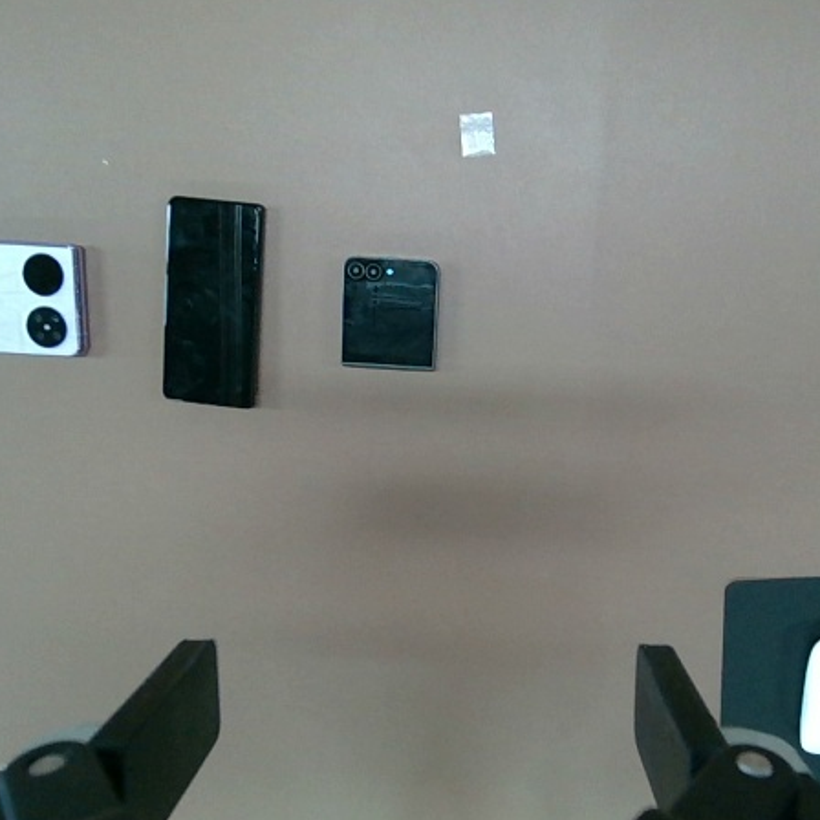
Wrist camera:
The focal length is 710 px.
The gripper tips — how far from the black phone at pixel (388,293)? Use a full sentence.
From the fingertips, the distance to the black phone at pixel (388,293) comes to 40.3 cm.

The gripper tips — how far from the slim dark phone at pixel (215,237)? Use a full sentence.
From the fingertips, the distance to the slim dark phone at pixel (215,237) comes to 44.6 cm.

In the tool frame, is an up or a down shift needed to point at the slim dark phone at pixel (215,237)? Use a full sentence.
In the gripper frame, the vertical direction toward the slim dark phone at pixel (215,237) is up.

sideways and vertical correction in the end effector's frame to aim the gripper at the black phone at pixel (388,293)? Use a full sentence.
The sideways and vertical offset from the gripper's axis to the black phone at pixel (388,293) is 5.5 cm left and 10.4 cm up.

